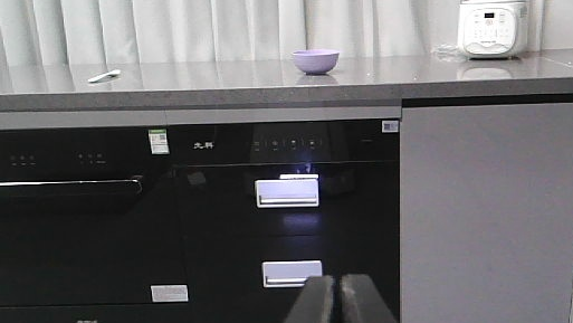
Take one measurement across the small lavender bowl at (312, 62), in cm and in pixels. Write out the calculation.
Actual size ≈ 11.4 cm
Endpoints: (294, 62), (336, 62)
Size in pixels = 336 - 294 = 42 px
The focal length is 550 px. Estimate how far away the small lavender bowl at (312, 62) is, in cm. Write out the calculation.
Depth = focal length · actual size / size in pixels = 550 · 11.4 / 42 = 149.3 cm
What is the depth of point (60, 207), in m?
1.464
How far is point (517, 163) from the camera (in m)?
1.388
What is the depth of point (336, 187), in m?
1.434
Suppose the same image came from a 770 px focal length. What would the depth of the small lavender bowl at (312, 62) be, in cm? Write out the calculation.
Depth = focal length · actual size / size in pixels = 770 · 11.4 / 42 = 209.0 cm
